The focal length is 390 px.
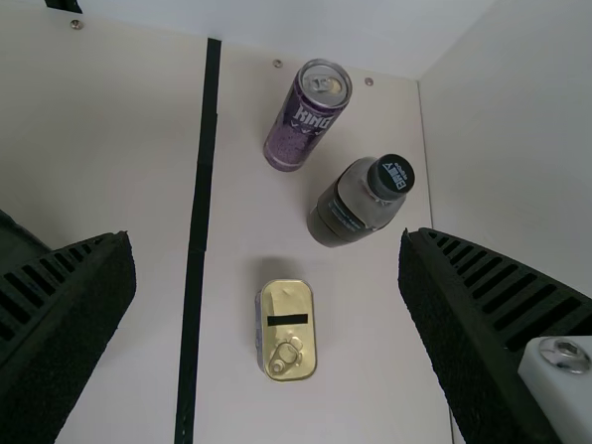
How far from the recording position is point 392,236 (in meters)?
0.52

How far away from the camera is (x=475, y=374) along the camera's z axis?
6.9 cm

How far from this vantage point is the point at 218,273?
439 millimetres

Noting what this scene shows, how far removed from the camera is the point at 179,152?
466 millimetres

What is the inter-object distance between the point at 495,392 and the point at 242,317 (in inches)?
15.37

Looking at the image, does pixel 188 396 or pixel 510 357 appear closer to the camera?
pixel 510 357

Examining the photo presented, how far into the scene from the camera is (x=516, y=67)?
0.43 metres

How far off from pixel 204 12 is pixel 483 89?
1.176 ft

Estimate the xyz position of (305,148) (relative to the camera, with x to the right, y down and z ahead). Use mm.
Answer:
(10, -83, 440)

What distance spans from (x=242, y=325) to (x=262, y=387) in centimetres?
6.9

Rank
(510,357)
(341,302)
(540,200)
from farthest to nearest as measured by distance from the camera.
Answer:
(341,302), (540,200), (510,357)

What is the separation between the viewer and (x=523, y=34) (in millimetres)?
419

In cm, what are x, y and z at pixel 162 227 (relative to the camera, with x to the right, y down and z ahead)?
(-14.9, 0.7, 43.6)

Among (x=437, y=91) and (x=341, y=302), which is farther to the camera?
(x=437, y=91)

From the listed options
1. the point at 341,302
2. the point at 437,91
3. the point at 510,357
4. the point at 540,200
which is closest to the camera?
the point at 510,357

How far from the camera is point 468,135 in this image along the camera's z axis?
492 mm

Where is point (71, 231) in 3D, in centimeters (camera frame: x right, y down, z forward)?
(-23.7, 1.0, 40.8)

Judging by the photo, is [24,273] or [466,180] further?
[466,180]

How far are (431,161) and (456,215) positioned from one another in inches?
3.86

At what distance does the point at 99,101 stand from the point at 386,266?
404 millimetres

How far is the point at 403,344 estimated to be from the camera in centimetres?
47.9

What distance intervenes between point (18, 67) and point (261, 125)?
0.943 feet

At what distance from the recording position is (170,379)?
39.6 cm
